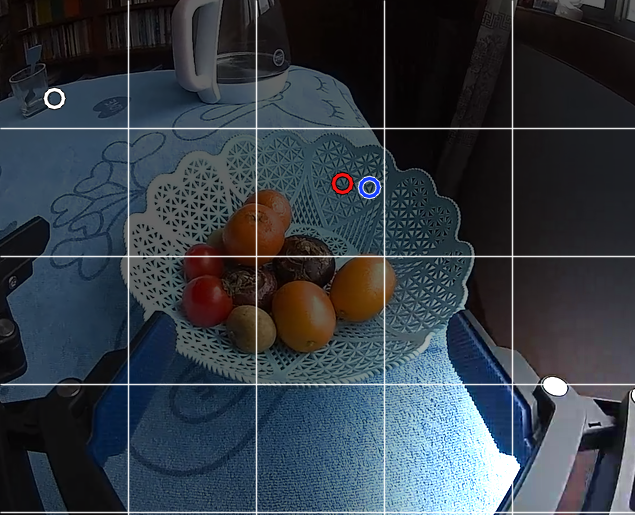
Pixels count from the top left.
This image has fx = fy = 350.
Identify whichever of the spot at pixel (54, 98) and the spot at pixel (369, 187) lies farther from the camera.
My answer is the spot at pixel (54, 98).

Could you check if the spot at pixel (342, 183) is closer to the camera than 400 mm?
Yes.

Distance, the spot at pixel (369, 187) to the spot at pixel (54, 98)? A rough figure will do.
My estimate is 577 mm.

